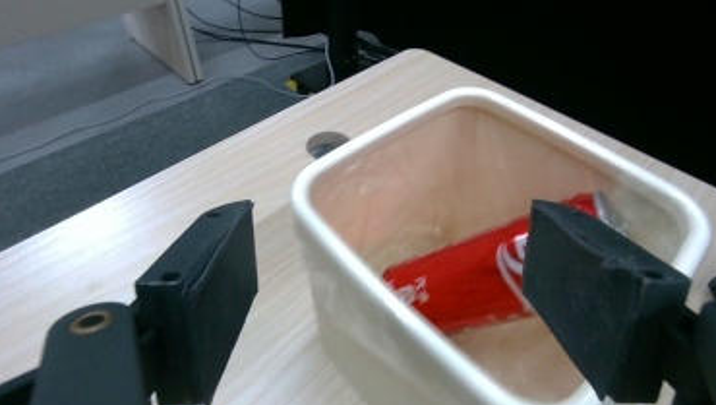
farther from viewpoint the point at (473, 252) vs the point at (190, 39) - The point at (190, 39).
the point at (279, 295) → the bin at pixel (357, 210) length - 12.0 centimetres.
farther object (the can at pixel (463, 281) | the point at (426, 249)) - The point at (426, 249).
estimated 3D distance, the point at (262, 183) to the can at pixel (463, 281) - 24.0 centimetres.
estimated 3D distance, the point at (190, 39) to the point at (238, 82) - 23.5 centimetres.
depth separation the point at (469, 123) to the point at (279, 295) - 5.7 centimetres.
